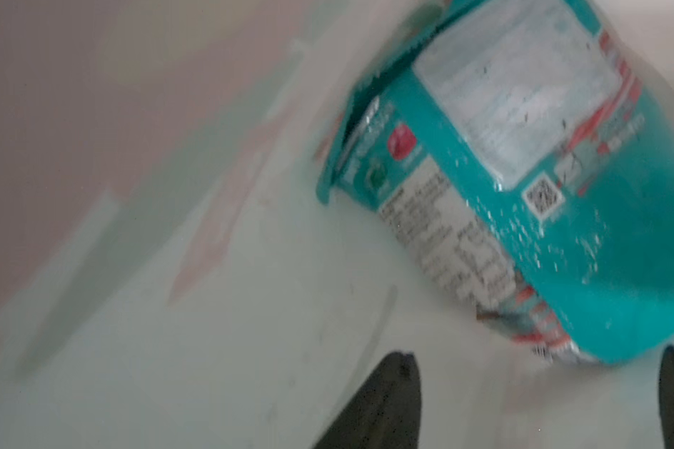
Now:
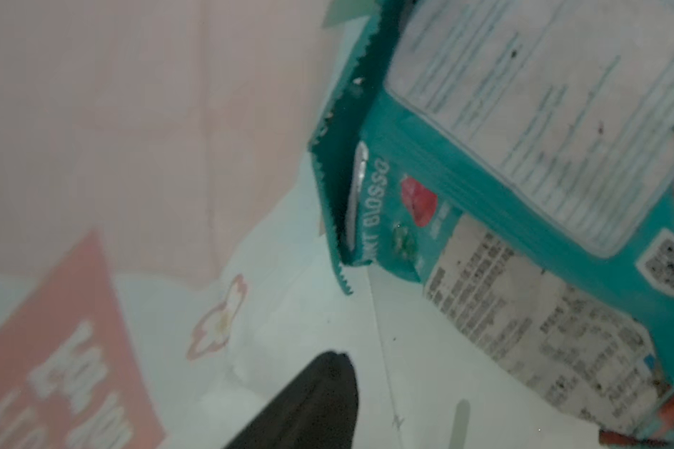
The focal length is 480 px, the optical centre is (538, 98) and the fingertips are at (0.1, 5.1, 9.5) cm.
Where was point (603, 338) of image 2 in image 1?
[491, 250]
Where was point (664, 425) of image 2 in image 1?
[516, 304]
